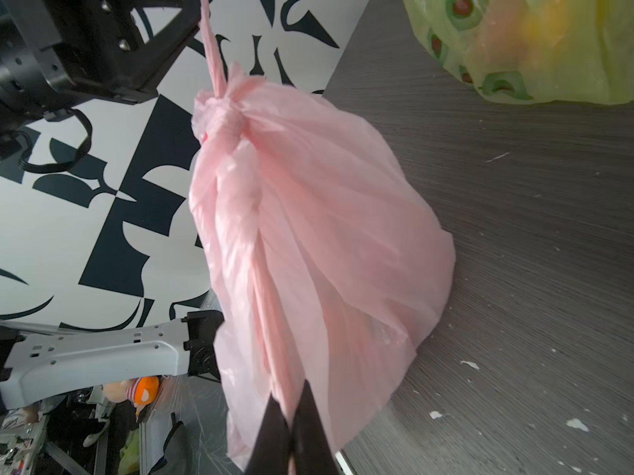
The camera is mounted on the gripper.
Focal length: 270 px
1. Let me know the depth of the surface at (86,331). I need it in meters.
0.585
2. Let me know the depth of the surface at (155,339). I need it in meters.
0.359
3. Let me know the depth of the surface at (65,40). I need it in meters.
0.147
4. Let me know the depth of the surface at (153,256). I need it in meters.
0.612
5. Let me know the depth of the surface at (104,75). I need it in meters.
0.172
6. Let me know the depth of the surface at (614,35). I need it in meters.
0.214
